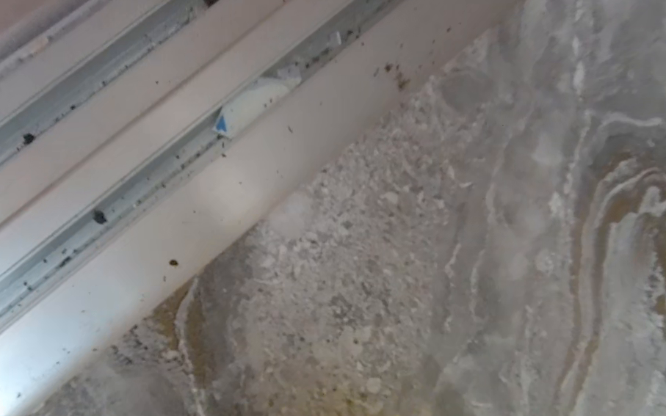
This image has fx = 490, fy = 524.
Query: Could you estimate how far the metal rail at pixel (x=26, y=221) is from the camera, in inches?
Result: 5.1 in
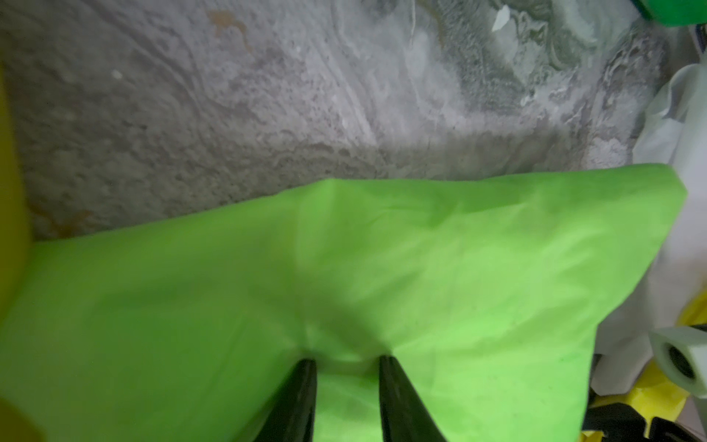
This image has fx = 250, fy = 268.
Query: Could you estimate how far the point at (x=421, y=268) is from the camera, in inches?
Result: 3.7 in
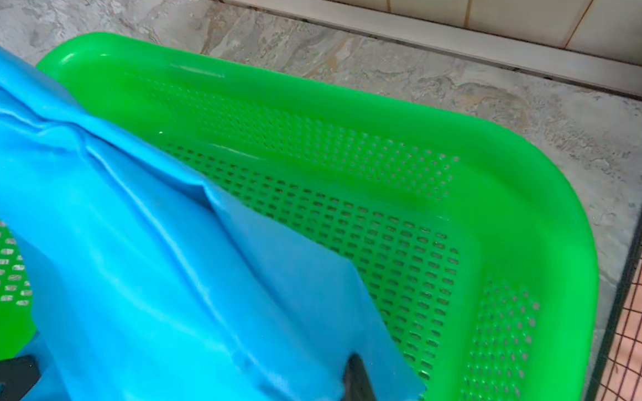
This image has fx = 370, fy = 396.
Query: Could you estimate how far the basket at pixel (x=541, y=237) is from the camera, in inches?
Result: 6.8 in
